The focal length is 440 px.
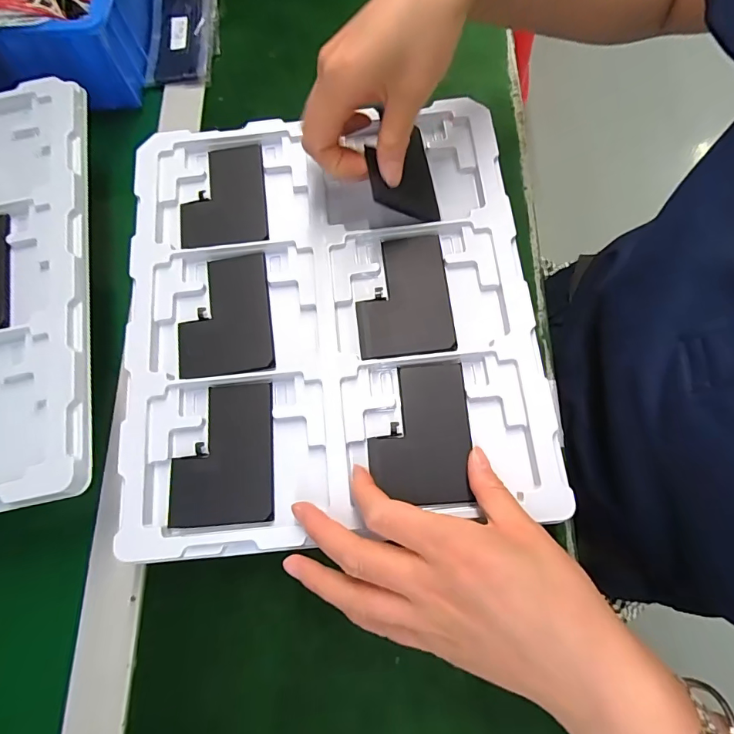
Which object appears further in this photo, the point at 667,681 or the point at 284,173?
the point at 284,173

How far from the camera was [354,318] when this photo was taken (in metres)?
0.31

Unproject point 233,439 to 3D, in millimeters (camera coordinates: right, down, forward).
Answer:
(-89, 48, 293)

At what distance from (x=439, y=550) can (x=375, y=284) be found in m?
0.19

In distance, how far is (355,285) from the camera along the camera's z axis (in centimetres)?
31.9

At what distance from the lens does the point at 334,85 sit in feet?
0.81

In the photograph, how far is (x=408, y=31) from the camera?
0.24m

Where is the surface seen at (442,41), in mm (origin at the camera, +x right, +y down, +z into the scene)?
(43, -185, 248)

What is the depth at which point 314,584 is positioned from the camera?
246 millimetres

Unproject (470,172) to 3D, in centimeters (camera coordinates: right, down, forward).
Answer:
(8.0, -15.1, 34.0)

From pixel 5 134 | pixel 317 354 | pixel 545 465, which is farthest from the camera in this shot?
pixel 5 134

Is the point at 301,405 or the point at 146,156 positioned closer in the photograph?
the point at 301,405

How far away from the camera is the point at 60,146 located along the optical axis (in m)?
0.32

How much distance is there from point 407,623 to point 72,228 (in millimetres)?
330

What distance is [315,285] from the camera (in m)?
0.32

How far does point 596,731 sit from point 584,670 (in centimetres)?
2.7

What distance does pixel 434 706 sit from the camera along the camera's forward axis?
0.27 meters

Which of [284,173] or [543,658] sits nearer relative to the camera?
[543,658]

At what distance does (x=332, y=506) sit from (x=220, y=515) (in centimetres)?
7.2

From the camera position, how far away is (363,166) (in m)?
0.29

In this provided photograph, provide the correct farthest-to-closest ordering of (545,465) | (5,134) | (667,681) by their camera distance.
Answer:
(5,134) → (545,465) → (667,681)

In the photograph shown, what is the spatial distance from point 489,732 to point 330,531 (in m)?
0.16

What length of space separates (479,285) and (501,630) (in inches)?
8.42
